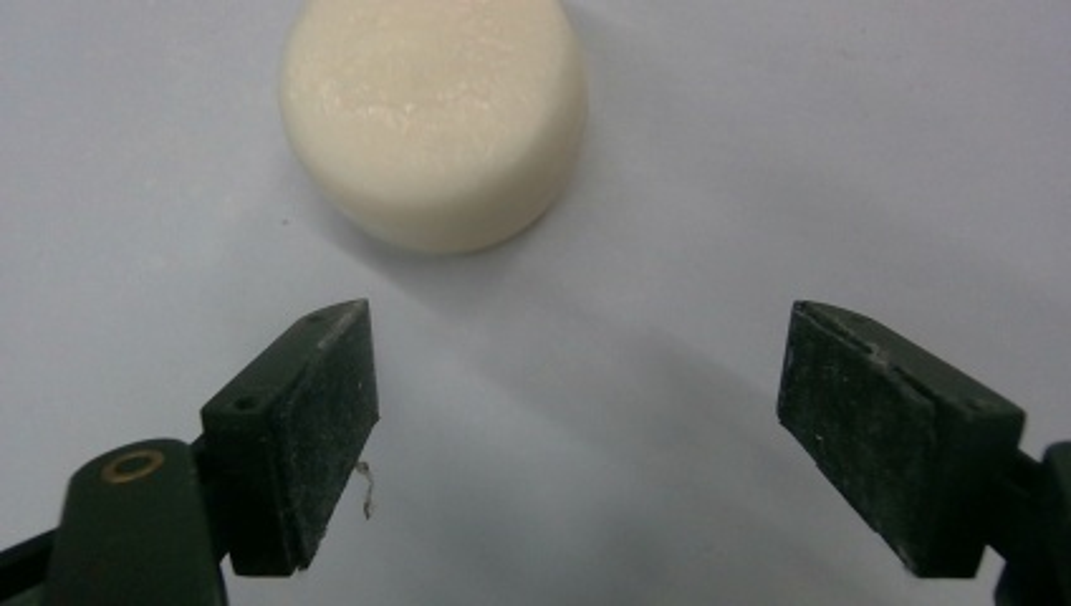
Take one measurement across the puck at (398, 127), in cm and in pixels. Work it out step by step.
Real span ≈ 5.9 cm
Edge pixels: (286, 127), (582, 127)
Span in the image = 582 - 286 = 296 px
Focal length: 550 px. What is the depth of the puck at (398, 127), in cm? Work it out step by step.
Distance = focal length × real span / span in the image = 550 × 5.9 / 296 = 11.0 cm
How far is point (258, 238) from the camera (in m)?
0.14
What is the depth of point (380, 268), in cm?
13.7
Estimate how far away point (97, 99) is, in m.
0.15
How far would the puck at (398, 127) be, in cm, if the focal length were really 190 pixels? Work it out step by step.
Distance = focal length × real span / span in the image = 190 × 5.9 / 296 = 3.8 cm
